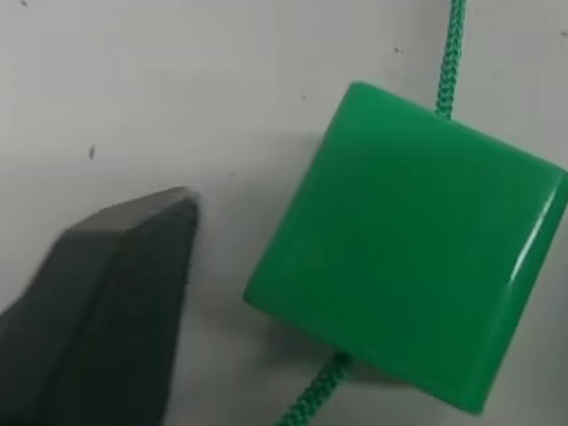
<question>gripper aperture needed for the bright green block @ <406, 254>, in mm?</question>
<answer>29</answer>
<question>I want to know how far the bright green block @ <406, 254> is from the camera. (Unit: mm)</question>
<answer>79</answer>
